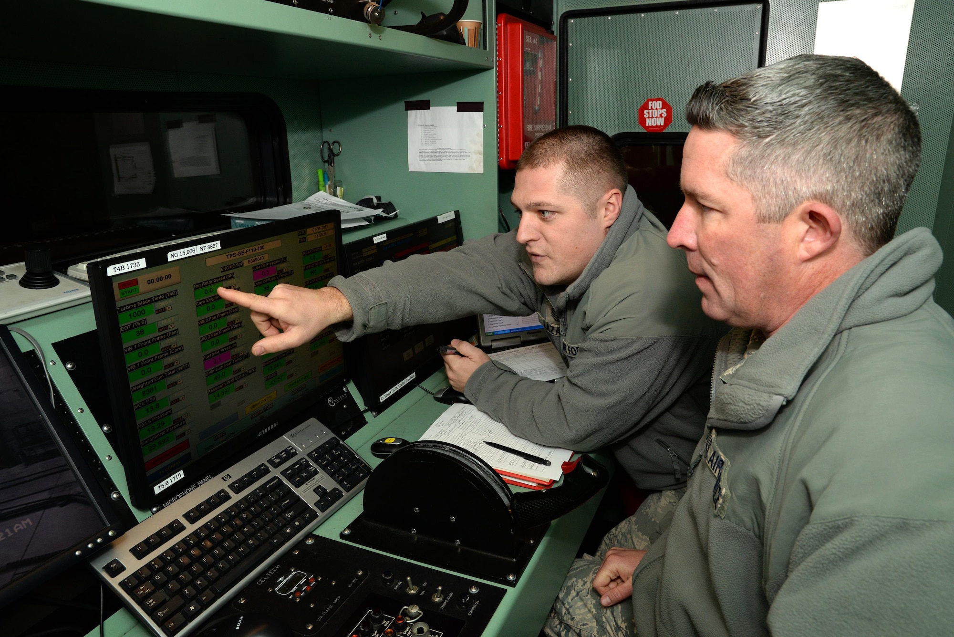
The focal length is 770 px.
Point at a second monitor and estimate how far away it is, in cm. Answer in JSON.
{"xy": [406, 344], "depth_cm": 138.7}
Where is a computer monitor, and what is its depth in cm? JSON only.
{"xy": [208, 351], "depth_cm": 98.1}
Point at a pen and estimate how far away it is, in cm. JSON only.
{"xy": [519, 453], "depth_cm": 116.6}
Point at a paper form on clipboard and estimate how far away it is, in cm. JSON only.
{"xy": [493, 431], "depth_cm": 122.9}
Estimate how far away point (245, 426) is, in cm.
105.1
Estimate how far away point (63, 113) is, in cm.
111.6
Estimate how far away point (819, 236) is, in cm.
77.9
